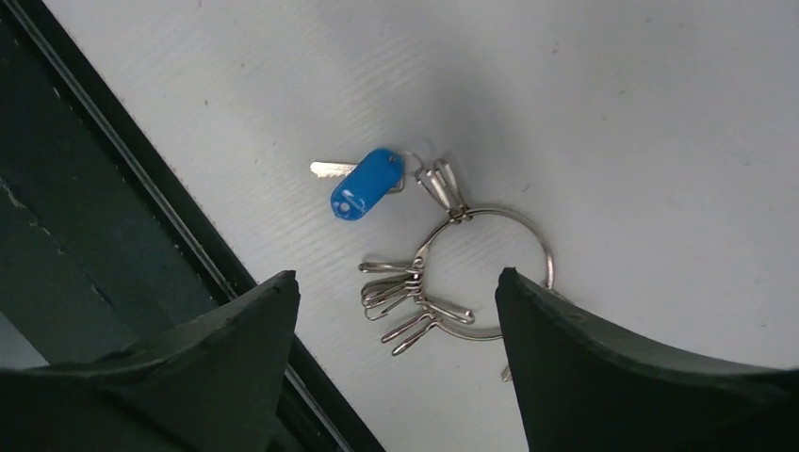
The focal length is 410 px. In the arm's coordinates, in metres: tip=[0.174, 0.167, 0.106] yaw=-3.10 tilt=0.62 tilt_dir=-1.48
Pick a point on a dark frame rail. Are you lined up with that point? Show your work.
Dark frame rail: pixel (113, 235)
Spot straight below the gripper: (404, 220)
Error right in the image ≈ -0.180 m
Error up in the image ≈ -0.011 m
Image right, in the arm's axes = (cos(yaw), sin(yaw)) = (cos(-3.10), sin(-3.10)) = (-0.999, -0.042)
Image up, in the arm's axes = (-sin(yaw), cos(yaw)) = (0.042, -0.999)
Move = error right · image right + error up · image up = -0.180 · (-0.999, -0.042) + (-0.011) · (0.042, -0.999) = (0.179, 0.019) m
Target = tip + move = (0.174, 0.167) + (0.179, 0.019) = (0.353, 0.186) m
Length of the move = √(0.179² + 0.019²) = 0.180 m
Lined up (within 0.02 m)? 0.180 ≥ 0.02, so no
